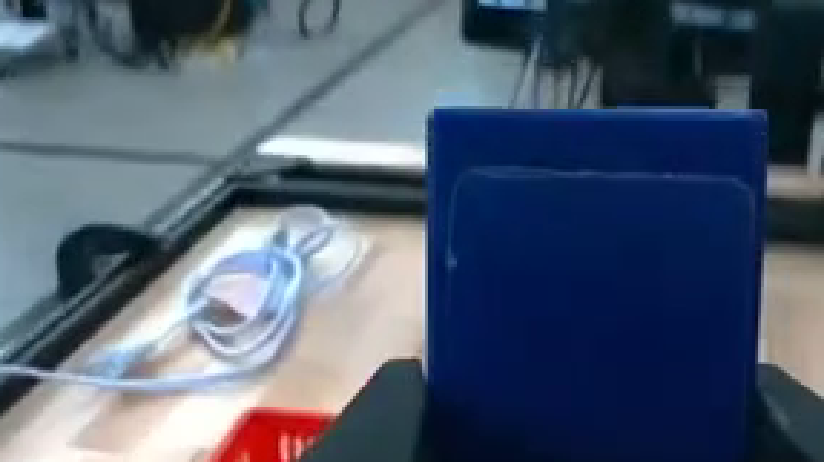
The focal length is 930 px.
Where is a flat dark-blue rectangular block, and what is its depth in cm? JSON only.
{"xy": [595, 394], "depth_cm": 9.5}
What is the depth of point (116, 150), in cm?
327.2
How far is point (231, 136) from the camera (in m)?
3.421
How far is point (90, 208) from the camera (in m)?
2.830
